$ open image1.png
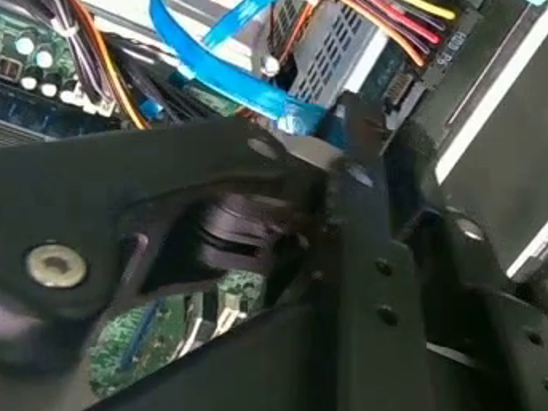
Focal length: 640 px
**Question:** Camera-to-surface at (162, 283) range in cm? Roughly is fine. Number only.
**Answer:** 11

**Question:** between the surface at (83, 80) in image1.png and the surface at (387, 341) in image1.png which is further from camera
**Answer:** surface at (83, 80) in image1.png

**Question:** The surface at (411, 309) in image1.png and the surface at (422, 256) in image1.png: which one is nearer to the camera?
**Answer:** surface at (411, 309) in image1.png

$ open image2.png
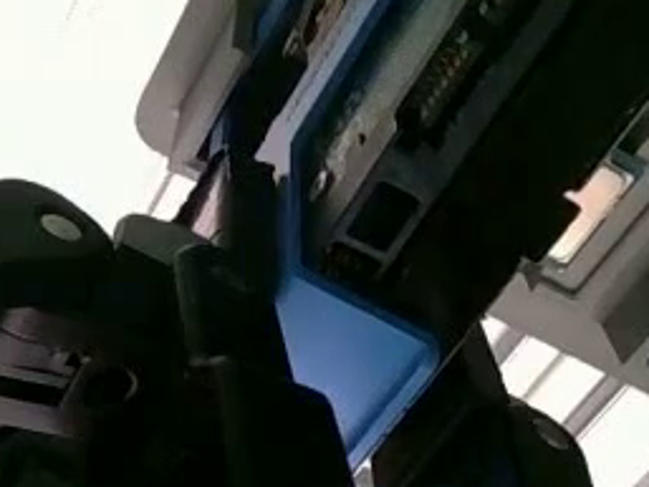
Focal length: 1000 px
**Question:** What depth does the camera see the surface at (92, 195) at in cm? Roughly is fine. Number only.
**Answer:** 28

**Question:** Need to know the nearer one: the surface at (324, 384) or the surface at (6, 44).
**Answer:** surface at (324, 384)

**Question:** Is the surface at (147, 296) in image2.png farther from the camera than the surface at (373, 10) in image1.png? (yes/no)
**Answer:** no

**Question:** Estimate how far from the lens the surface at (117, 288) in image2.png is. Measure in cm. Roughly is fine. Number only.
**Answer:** 11

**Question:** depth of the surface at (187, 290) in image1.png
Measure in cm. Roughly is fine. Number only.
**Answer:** 11

